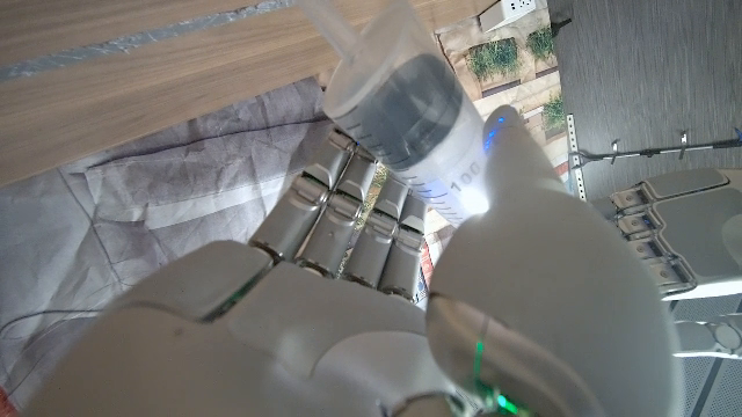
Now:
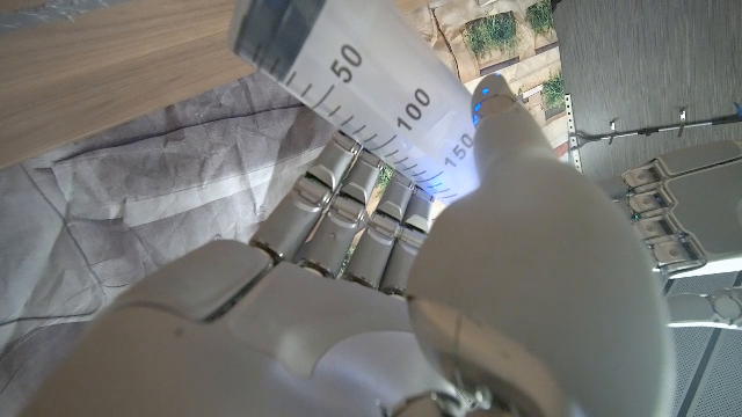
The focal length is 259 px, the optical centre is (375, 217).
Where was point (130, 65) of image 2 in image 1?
[165, 86]
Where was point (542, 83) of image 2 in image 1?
[542, 105]
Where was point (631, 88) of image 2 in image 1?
[632, 110]
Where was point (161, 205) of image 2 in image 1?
[180, 210]
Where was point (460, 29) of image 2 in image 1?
[464, 54]
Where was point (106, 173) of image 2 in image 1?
[131, 179]
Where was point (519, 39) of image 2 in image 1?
[521, 64]
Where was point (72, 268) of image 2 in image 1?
[95, 265]
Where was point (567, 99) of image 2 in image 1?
[570, 118]
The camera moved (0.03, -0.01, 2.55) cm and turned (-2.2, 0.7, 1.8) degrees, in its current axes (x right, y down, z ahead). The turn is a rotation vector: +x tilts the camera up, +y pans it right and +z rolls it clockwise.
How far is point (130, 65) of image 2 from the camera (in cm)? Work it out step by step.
In image 1: (165, 86)
Lens distortion: small, but non-square pixels can throw off triangulation
Depth ≈ 26.9 cm
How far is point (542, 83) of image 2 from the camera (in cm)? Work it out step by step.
In image 1: (542, 105)
Lens distortion: small, but non-square pixels can throw off triangulation
Depth ≈ 80.9 cm
